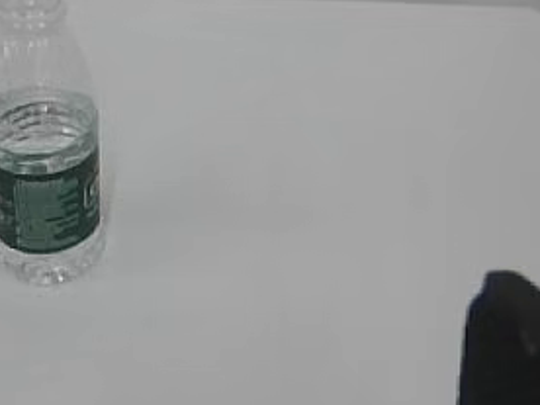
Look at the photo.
Operator: Find the distance between the bottle near x=44, y=184 and the camera. [inches]
Robot: 18.6 in
Operator: depth from camera for the point at x=255, y=169
[inches]
Robot: 23.9 in
Operator: From the point at x=462, y=73, how far is the bottle near x=44, y=184? [inches]
Robot: 14.1 in
Operator: Of the point at x=288, y=362 and the point at x=220, y=118, which sits deeper in the scene?
Robot: the point at x=220, y=118
Operator: Looking at this photo, what's the depth of the point at x=177, y=132? [inches]
Robot: 24.7 in
